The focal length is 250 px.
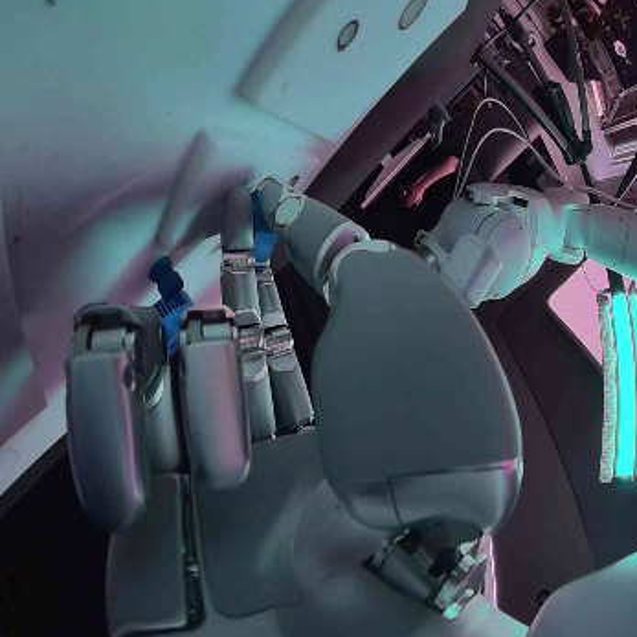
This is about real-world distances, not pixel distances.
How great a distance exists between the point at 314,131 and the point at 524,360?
2.43 metres

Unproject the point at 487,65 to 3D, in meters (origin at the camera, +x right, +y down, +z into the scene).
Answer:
(0.380, -0.436, 0.352)

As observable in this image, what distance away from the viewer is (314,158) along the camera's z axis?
0.571ft

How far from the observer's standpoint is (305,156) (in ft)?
0.51

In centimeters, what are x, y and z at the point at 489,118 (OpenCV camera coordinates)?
(87.6, -78.6, 90.8)

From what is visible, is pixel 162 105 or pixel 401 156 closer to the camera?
pixel 162 105

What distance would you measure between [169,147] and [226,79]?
27 millimetres

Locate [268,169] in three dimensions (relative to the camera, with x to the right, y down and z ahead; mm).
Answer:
(-28, -66, 125)

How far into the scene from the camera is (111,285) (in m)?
0.09

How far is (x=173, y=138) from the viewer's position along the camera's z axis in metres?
0.07

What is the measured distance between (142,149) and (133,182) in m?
0.01

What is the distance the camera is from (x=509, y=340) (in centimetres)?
193.5

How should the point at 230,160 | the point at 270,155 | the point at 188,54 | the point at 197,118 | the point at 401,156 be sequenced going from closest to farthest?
the point at 188,54 < the point at 197,118 < the point at 230,160 < the point at 270,155 < the point at 401,156

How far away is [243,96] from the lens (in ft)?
0.25

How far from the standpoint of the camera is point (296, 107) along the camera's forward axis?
0.09m

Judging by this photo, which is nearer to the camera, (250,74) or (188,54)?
(188,54)

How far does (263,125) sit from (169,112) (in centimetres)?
5.3

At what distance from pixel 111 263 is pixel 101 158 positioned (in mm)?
46

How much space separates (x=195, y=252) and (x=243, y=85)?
9.6cm

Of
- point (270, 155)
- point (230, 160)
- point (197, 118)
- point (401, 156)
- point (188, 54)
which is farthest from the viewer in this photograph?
point (401, 156)

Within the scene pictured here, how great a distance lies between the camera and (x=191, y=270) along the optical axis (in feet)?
0.53

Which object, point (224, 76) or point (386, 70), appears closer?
point (224, 76)

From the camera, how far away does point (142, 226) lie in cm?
8.4
